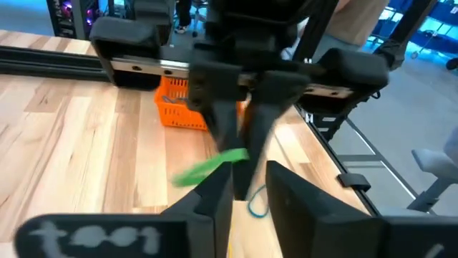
Input: Measure the gap from the fingertips to the orange bin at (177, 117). In millimetres, please. Return JSON.
Output: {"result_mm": 317}
